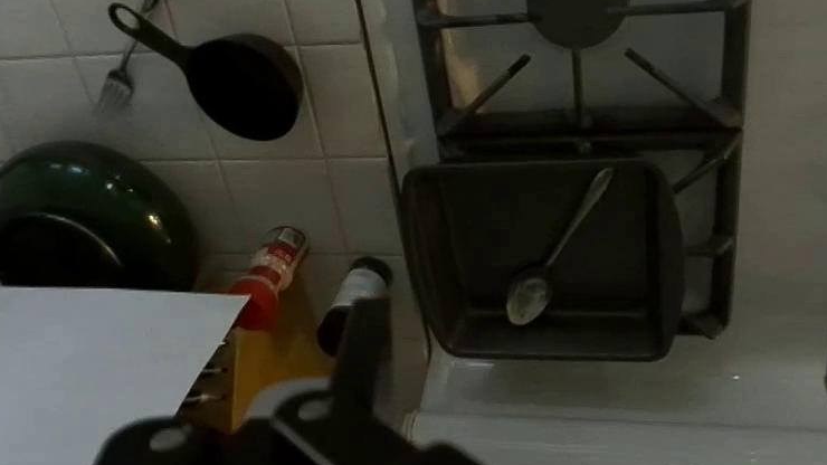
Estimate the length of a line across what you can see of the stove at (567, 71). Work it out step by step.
True size ≈ 26.8 cm
Edges: (423, 62), (745, 83)
Size in the image = sqrt((745 - 423)^2 + (83 - 62)^2) = 323 px
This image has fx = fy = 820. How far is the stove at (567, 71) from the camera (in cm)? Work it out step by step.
Depth = focal length * true size / size in the image = 820 * 26.8 / 323 = 68.0 cm
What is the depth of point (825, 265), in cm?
77.1
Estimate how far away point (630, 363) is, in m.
0.848
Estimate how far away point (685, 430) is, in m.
0.773
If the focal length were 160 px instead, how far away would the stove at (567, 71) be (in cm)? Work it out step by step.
Depth = focal length * true size / size in the image = 160 * 26.8 / 323 = 13.3 cm
